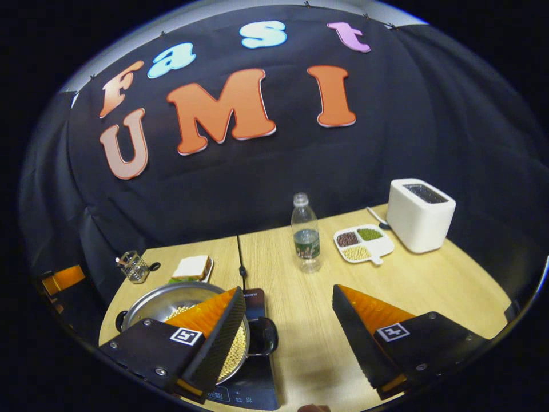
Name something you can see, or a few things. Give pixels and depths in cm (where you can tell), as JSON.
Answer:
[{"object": "pot", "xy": [158, 300], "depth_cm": 27.8}, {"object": "water bottle", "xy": [305, 239]}, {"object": "black cable", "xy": [242, 268]}, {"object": "cooktop", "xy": [256, 384]}, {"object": "white toaster", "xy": [421, 214], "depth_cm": 32.1}, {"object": "wooden table", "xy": [432, 286]}]

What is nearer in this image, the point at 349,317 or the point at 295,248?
the point at 349,317

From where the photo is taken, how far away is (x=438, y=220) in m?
0.30

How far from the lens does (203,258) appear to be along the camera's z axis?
1.637ft

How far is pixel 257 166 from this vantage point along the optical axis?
2.041ft

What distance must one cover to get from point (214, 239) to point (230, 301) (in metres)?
0.67

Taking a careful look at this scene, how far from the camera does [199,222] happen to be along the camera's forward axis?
2.264 ft

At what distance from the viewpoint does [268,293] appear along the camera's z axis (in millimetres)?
389

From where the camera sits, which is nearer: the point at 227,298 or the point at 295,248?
the point at 227,298

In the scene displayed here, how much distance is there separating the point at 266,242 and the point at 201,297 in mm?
321

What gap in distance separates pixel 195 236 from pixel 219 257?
0.23m

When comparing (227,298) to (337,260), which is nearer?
(227,298)

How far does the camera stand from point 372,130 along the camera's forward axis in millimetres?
602

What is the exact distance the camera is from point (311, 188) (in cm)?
68.9

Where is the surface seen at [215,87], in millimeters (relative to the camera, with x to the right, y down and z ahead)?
(-204, -454, 470)

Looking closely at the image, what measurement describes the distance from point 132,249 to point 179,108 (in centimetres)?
79.8

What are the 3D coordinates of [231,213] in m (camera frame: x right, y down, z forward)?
(-0.166, 0.031, 0.689)

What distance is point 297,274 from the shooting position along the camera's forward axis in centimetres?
43.1
